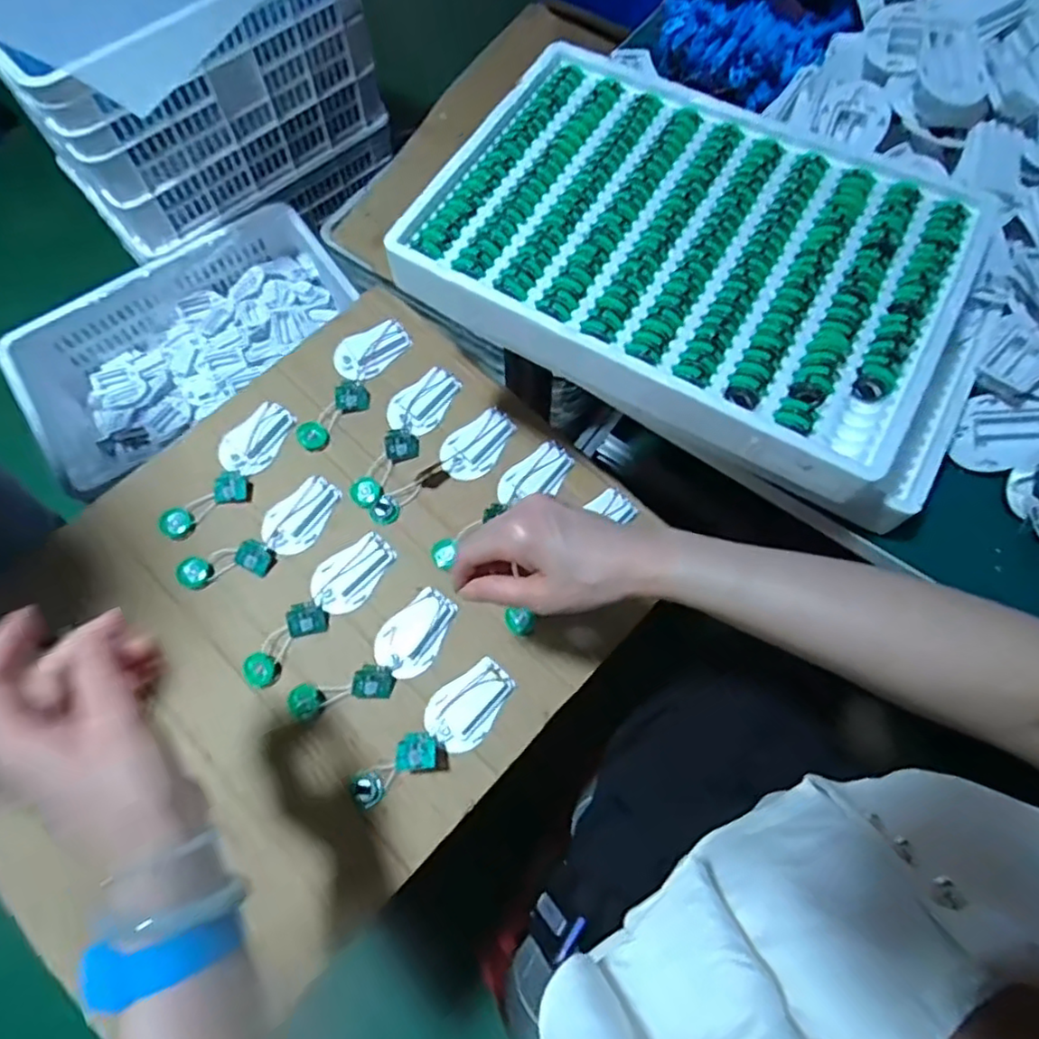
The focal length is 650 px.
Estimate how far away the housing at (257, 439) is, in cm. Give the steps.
Endpoints: (226, 471), (288, 409)
Real size ≈ 8.6 cm
Apparent size = sqrt((288 - 226)^2 + (471 - 409)^2) = 88 px
Depth = focal length * real size / apparent size = 650 * 8.6 / 88 = 63.5 cm
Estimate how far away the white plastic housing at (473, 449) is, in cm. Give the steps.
Endpoints: (442, 470), (512, 422)
Real size ≈ 8.3 cm
Apparent size = sqrt((512 - 442)^2 + (470 - 422)^2) = 85 px
Depth = focal length * real size / apparent size = 650 * 8.3 / 85 = 63.5 cm
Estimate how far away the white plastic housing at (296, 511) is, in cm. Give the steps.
Endpoints: (269, 548), (333, 484)
Real size ≈ 8.5 cm
Apparent size = sqrt((333 - 269)^2 + (548 - 484)^2) = 91 px
Depth = focal length * real size / apparent size = 650 * 8.5 / 91 = 60.7 cm
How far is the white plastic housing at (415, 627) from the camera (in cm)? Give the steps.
Endpoints: (444, 595), (389, 670)
Real size ≈ 8.2 cm
Apparent size = sqrt((444 - 389)^2 + (670 - 595)^2) = 93 px
Depth = focal length * real size / apparent size = 650 * 8.2 / 93 = 57.3 cm
